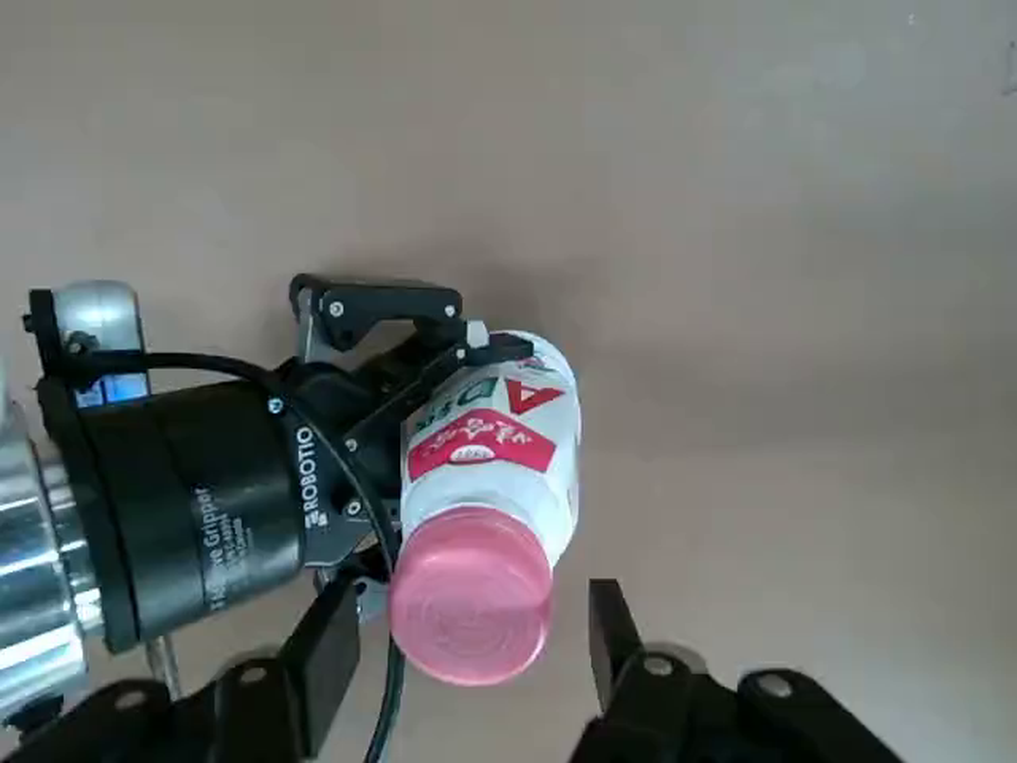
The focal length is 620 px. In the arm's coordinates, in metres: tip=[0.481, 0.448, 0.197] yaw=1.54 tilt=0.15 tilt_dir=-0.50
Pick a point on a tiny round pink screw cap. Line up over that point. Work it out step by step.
Tiny round pink screw cap: at (472, 614)
Going straight down, the gripper lands at: (476, 599)
Error right in the picture ~ 0.000 m
Error up in the picture ~ 0.004 m
Picture right, in the arm's axes = (cos(yaw), sin(yaw)) = (cos(1.54), sin(1.54)) = (0.031, 1.000)
Picture up, in the arm's axes = (-sin(yaw), cos(yaw)) = (-1.000, 0.031)
Move = error right * picture right + error up * picture up = 0.000 * (0.031, 1.000) + 0.004 * (-1.000, 0.031) = (-0.004, 0.000) m
Target = tip + move = (0.481, 0.448) + (-0.004, 0.000) = (0.477, 0.448) m
Length of the move = sqrt((-0.004)**2 + 0.000**2) = 0.004 m
Lined up before moving (within 0.02 m)? 0.004 < 0.02, so yes
